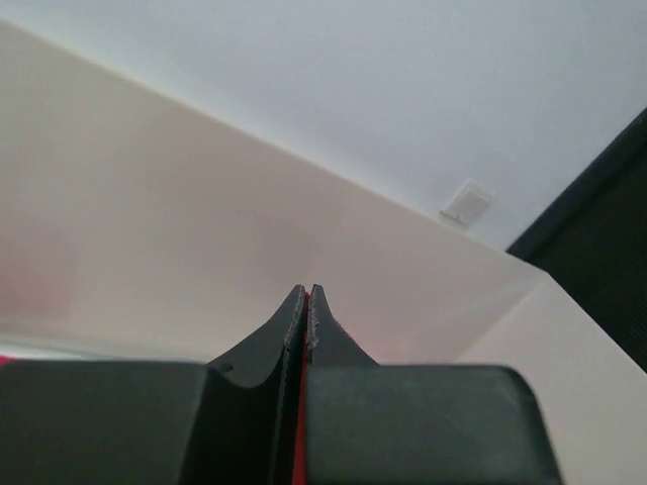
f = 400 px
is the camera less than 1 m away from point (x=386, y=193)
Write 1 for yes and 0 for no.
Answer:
1
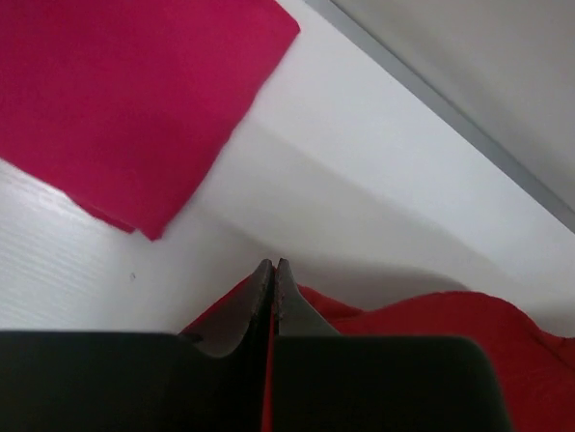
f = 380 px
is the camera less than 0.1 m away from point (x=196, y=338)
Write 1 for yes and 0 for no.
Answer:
1
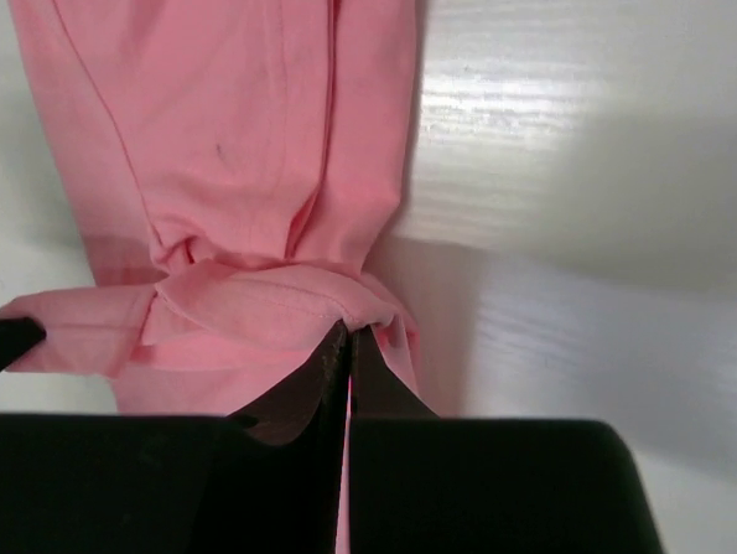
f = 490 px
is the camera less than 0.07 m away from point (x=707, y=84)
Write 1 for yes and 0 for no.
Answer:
0
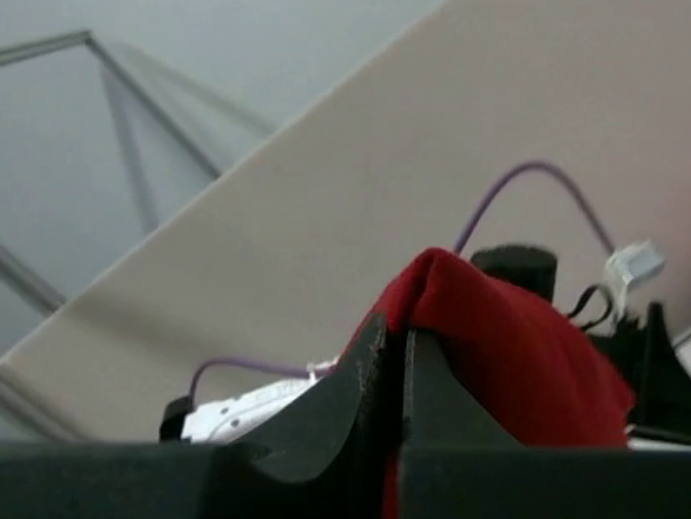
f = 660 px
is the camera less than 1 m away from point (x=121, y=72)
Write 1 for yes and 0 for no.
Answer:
0
